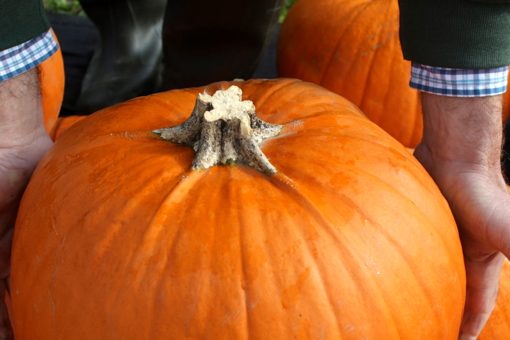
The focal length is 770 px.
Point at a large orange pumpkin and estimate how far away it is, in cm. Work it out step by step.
Pixel: (235, 290)
Edge pixels: (11, 269), (460, 308)
Apparent size = √((460 − 11)² + (308 − 269)²) = 451 px
Physical size ≈ 33.1 cm
Distance = focal length × physical size ÷ apparent size = 770 × 33.1 ÷ 451 = 56.5 cm
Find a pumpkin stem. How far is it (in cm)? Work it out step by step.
Pixel: (224, 132)
Edge pixels: (155, 129), (278, 134)
Apparent size = √((278 − 155)² + (134 − 129)²) = 123 px
Physical size ≈ 9.3 cm
Distance = focal length × physical size ÷ apparent size = 770 × 9.3 ÷ 123 = 58.2 cm
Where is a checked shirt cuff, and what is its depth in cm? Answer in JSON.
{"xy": [0, 64], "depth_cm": 71.3}
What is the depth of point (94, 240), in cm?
56.1
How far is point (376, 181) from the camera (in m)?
0.59
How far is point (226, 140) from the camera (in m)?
0.59
